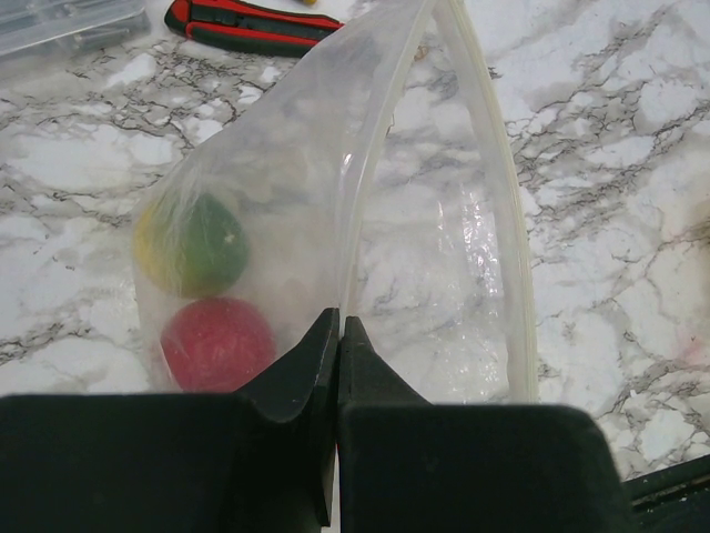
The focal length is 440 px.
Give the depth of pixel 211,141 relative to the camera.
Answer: about 13.3 inches
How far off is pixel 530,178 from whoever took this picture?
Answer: about 15.1 inches
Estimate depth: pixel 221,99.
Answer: about 13.4 inches
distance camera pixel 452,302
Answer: about 14.3 inches
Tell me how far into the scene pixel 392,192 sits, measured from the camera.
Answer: about 14.2 inches
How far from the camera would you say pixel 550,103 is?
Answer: about 15.4 inches
